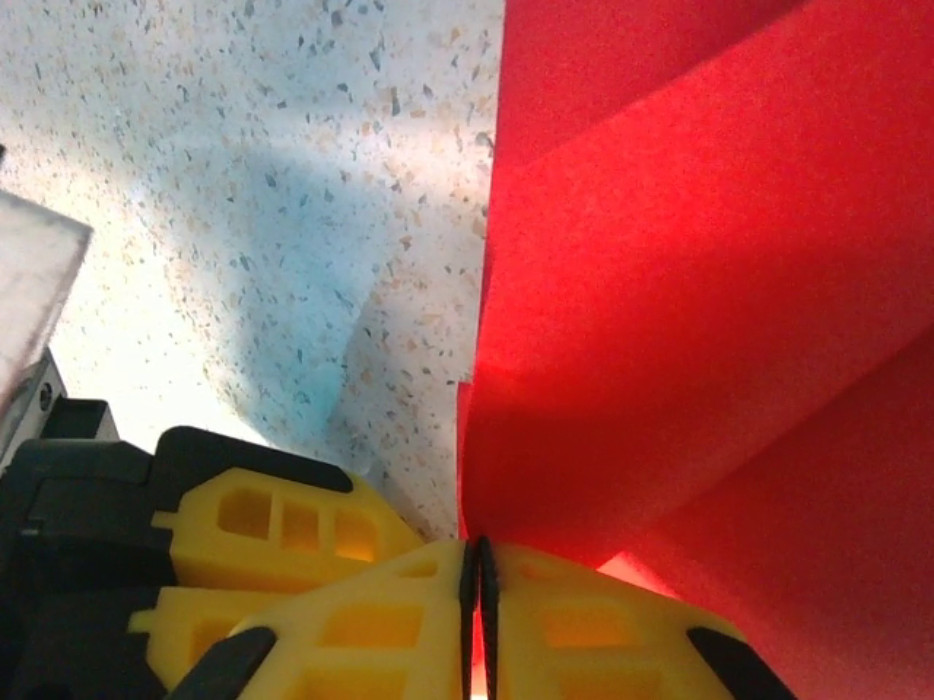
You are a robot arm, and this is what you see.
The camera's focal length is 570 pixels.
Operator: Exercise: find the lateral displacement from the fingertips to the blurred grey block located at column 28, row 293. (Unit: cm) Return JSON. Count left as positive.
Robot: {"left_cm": 4.0}
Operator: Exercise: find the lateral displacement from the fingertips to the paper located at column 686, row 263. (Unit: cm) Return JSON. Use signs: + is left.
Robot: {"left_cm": -2.8}
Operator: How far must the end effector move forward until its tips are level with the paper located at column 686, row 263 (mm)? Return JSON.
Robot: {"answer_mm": 6}
